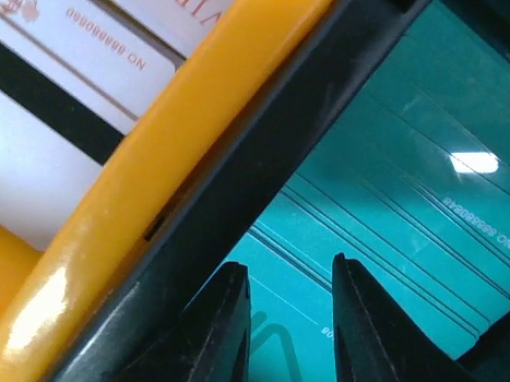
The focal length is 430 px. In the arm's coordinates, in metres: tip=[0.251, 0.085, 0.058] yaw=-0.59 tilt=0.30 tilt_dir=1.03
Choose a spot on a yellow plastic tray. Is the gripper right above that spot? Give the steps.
Yellow plastic tray: pixel (4, 354)
Where the gripper would land: (292, 215)
Gap right in the picture: about -0.050 m
Gap up in the picture: about -0.001 m
Picture right, in the arm's axes = (cos(yaw), sin(yaw)) = (cos(-0.59), sin(-0.59)) = (0.831, -0.556)
Picture up, in the arm's axes = (-sin(yaw), cos(yaw)) = (0.556, 0.831)
Move = gap right * picture right + gap up * picture up = -0.050 * (0.831, -0.556) + (-0.001) * (0.556, 0.831) = (-0.042, 0.027) m
New position = tip + move = (0.251, 0.085) + (-0.042, 0.027) = (0.209, 0.112) m
Length of the move = sqrt((-0.042)^2 + 0.027^2) = 0.050 m
Lined up (within 0.02 m)? 0.050 >= 0.02, so no
